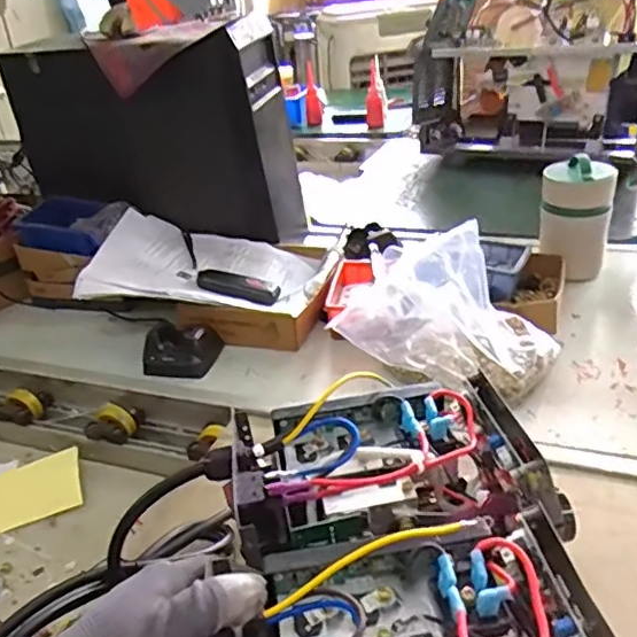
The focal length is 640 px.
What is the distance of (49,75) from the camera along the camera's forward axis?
938mm

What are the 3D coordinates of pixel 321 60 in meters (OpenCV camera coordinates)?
(0.013, -0.900, 2.262)

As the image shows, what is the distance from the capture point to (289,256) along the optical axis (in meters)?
0.970

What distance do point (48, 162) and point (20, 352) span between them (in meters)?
0.351

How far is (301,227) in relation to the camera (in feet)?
3.809

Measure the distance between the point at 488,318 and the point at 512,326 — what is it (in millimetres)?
29

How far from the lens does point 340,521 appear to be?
408mm

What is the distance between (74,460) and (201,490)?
0.680ft

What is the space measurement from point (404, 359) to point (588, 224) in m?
0.374

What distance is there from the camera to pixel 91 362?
2.800 feet

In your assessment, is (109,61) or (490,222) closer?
(109,61)

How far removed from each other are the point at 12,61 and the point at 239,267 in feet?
1.444

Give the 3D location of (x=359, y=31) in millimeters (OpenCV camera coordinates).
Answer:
(141, -974, 2202)

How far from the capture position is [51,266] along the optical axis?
37.99 inches

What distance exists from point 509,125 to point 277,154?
581mm

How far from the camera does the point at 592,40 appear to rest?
1.237 m

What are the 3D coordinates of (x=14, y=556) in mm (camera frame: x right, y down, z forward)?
(-323, 253, 683)

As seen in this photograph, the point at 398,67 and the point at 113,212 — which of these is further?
the point at 398,67

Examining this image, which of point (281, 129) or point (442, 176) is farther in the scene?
point (442, 176)

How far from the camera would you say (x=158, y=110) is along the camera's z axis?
0.942 m

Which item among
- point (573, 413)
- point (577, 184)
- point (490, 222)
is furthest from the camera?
point (490, 222)

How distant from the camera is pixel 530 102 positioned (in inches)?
52.71

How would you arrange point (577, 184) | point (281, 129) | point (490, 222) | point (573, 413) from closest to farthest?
point (573, 413) < point (577, 184) < point (281, 129) < point (490, 222)
